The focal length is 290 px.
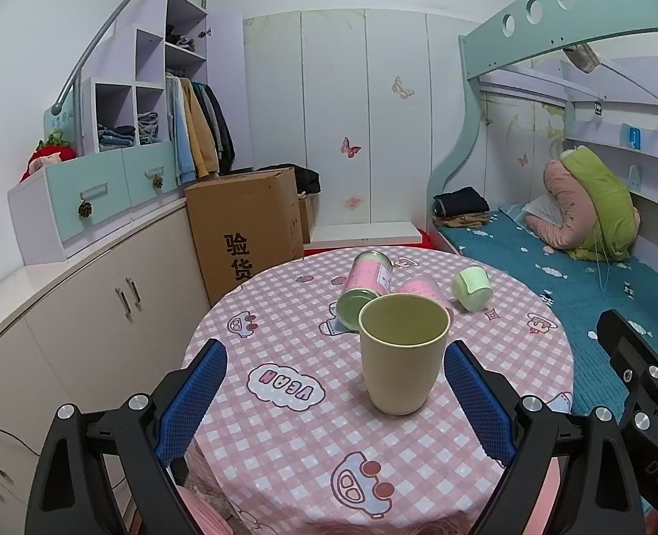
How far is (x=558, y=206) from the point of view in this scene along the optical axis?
1.206 m

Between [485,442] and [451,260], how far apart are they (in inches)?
21.37

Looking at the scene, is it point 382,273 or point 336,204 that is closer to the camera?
point 382,273

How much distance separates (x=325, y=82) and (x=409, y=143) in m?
0.639

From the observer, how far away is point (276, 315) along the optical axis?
1.469ft

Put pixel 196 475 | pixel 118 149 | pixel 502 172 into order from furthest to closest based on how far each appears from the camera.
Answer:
pixel 502 172
pixel 118 149
pixel 196 475

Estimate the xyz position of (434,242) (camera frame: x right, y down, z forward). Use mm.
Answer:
(644, -153, 1701)

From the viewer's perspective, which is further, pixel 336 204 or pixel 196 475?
pixel 336 204

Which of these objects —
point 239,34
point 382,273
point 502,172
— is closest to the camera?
point 382,273

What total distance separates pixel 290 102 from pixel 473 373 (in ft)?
6.011

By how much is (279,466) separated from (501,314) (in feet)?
1.197

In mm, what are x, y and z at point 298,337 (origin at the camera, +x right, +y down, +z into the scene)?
(-43, 97, 392)

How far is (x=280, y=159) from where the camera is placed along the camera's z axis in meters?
1.720

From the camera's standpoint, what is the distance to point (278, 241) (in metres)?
1.198

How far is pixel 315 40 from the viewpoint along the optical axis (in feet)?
4.528

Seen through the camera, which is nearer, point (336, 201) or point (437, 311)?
point (437, 311)

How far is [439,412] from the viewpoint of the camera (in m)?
0.253

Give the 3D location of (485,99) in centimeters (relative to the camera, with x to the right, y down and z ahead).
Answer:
(101.2, -108.7, 145.6)

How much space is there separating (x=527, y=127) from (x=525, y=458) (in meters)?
2.202

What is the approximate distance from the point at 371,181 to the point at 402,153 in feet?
0.903

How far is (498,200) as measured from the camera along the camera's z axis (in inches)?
68.63

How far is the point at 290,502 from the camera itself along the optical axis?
0.180 metres

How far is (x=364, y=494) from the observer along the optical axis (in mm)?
184
